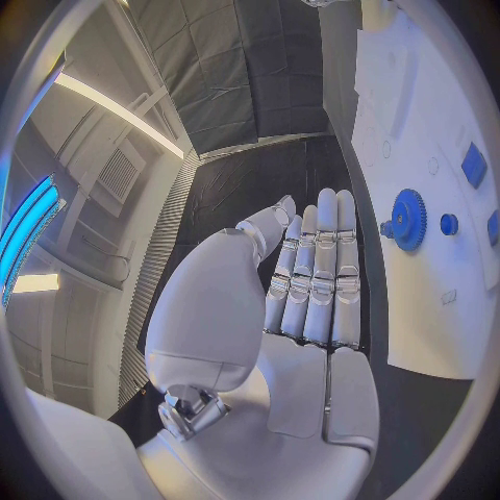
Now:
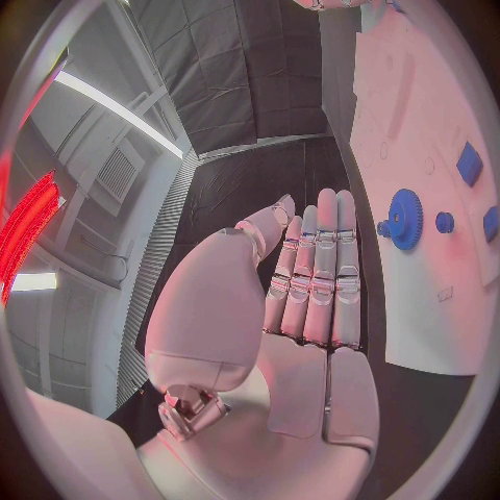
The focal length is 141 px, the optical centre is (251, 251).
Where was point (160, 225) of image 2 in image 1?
[162, 225]
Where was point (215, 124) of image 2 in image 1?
[215, 124]
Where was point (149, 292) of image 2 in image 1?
[150, 292]
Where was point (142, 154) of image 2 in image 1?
[143, 155]
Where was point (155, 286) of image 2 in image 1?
[156, 287]
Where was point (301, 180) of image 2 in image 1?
[302, 180]
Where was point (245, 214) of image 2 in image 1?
[246, 214]
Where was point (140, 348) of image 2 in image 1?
[141, 348]
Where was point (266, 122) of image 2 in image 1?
[266, 121]
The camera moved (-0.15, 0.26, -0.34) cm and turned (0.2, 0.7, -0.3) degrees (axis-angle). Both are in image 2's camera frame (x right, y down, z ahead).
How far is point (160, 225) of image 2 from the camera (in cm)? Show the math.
In image 1: (162, 225)
Lens distortion: too large to triangulate
Estimated depth ≈ 121.4 cm
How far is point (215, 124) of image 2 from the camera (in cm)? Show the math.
In image 1: (215, 124)
Lens distortion: too large to triangulate
Estimated depth ≈ 106.4 cm
